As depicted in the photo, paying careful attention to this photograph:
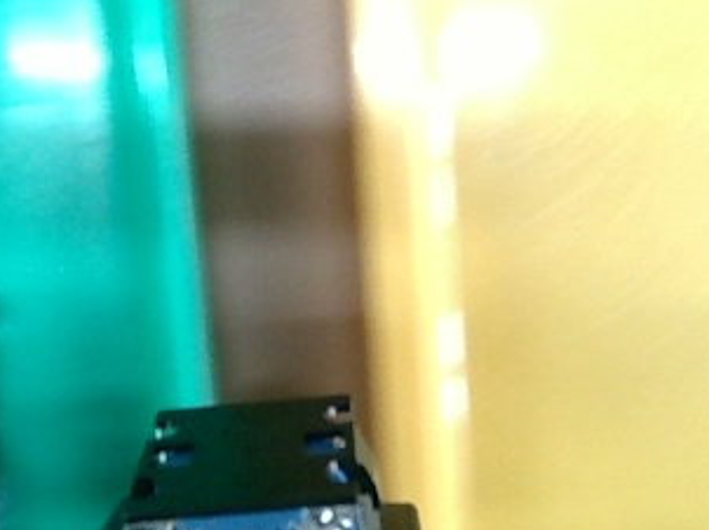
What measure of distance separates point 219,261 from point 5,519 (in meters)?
0.095

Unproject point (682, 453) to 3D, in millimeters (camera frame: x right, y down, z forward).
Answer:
(95, 55, 269)

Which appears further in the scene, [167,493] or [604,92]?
[604,92]

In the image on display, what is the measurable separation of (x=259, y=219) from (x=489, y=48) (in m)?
0.078

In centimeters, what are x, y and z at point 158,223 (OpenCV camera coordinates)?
(-5.0, -1.0, 22.8)

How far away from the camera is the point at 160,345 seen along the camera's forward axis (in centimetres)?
23.6

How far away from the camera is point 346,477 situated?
13.1 centimetres

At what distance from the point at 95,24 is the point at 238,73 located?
0.129 feet

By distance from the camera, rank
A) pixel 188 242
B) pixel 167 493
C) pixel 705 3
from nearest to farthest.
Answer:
pixel 167 493
pixel 188 242
pixel 705 3

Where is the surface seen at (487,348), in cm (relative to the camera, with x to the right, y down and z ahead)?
(3.7, 2.3, 25.8)

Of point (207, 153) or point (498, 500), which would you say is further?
point (498, 500)

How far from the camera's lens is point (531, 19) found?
0.799ft

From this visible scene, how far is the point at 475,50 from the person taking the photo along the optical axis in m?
0.244

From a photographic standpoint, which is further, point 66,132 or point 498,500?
point 498,500

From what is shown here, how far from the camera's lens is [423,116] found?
0.785 ft

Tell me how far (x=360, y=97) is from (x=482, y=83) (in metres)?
0.034

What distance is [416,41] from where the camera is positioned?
236 mm

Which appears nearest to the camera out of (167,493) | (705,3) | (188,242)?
(167,493)

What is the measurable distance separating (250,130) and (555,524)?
0.144 metres

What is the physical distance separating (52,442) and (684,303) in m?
0.182

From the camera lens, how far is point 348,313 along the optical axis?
0.253m

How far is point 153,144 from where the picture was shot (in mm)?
224

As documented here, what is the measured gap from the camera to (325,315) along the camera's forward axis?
0.253 metres
